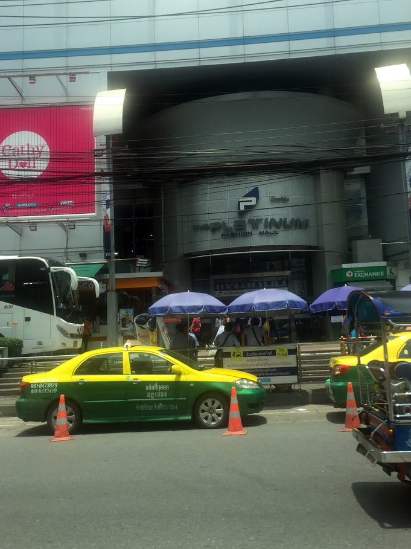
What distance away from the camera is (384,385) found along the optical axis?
5.15 m

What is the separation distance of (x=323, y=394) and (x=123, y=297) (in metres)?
13.1

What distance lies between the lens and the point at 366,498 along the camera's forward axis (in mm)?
5145

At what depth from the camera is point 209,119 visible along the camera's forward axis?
83.8 feet

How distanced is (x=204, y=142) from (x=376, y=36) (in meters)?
9.10

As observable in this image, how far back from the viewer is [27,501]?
5410mm

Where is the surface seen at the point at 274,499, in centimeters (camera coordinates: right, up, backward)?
(68, -223, -519)

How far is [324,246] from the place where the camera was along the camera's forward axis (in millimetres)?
25773

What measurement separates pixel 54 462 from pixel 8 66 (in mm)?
21688

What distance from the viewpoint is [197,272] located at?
26.6 meters

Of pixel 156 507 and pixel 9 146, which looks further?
pixel 9 146

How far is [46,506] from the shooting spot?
17.1 ft

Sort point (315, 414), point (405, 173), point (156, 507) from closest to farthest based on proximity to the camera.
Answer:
point (156, 507), point (315, 414), point (405, 173)

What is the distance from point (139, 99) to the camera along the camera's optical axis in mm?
26361

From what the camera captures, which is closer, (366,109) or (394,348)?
(394,348)

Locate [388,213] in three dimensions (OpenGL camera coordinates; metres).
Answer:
(9.77, 3.26, -27.84)

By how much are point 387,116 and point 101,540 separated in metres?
25.3

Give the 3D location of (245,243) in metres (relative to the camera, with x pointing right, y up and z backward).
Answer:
(1.93, 1.47, -24.87)

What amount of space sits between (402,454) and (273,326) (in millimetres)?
20446

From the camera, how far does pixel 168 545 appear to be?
4175 mm

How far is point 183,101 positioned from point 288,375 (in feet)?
60.8

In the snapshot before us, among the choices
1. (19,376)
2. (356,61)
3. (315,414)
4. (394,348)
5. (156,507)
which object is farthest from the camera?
(356,61)

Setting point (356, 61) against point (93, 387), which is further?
point (356, 61)
